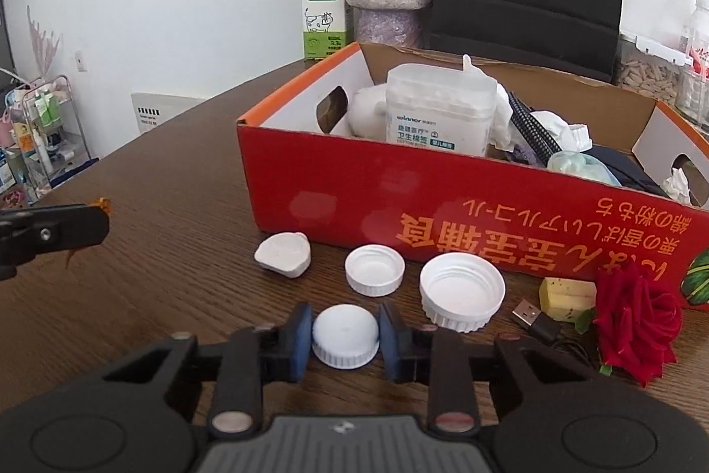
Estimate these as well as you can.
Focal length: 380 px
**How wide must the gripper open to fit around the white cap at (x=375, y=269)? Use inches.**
about 1.2 in

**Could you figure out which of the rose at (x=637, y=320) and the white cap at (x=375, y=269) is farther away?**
the white cap

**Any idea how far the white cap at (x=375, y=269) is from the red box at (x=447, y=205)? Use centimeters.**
about 4.8 cm

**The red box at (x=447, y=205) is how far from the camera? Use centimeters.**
about 17.4 cm

